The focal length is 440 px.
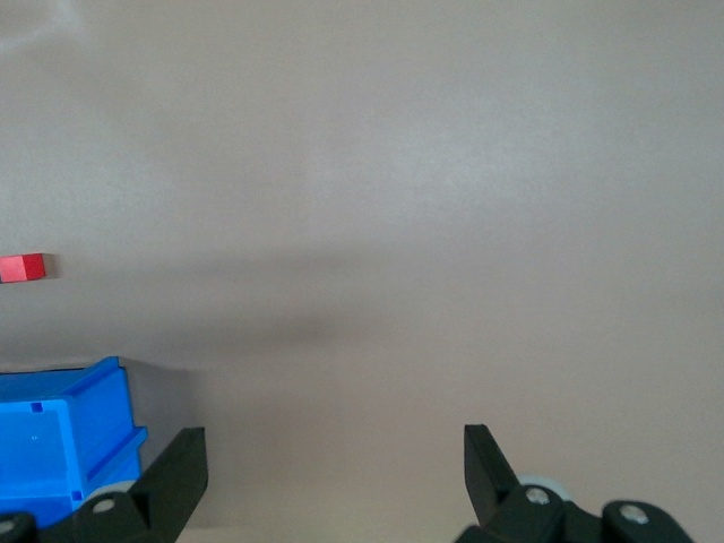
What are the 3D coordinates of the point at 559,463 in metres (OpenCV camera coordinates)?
(0.296, 0.289, 0.660)

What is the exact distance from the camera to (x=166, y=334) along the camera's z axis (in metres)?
0.65

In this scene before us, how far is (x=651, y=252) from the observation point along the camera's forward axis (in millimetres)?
604

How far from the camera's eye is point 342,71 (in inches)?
22.85

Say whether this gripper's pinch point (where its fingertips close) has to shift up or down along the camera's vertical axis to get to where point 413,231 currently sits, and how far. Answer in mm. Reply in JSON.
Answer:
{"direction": "up", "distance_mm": 118}

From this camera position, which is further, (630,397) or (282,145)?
(630,397)

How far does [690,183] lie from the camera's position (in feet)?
1.93

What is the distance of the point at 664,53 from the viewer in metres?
0.56

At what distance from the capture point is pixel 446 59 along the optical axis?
1.881 ft

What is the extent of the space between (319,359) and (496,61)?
1.562 feet

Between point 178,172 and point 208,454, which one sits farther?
point 208,454

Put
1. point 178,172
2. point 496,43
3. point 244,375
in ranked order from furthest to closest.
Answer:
point 244,375 → point 178,172 → point 496,43

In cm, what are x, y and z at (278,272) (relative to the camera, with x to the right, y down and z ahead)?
(-12.2, -0.2, 62.7)

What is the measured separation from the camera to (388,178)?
601 mm

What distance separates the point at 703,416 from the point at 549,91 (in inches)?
20.63

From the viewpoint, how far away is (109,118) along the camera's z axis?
60.0 cm

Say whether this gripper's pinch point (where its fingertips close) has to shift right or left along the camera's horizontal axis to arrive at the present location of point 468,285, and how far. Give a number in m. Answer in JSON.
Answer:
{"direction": "right", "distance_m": 0.159}

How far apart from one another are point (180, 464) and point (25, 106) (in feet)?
2.27

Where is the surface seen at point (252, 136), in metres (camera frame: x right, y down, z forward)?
(-0.153, -0.188, 0.598)

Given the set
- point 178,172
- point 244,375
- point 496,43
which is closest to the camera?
point 496,43

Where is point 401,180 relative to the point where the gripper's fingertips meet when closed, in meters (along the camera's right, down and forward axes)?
(0.061, -0.187, 0.438)

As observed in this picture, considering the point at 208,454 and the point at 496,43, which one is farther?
the point at 208,454

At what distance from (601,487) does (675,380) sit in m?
0.20

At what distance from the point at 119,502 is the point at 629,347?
68.7 centimetres

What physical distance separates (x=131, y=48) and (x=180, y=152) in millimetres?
149

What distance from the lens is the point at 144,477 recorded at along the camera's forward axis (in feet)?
0.38

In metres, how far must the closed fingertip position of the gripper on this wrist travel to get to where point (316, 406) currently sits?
0.52
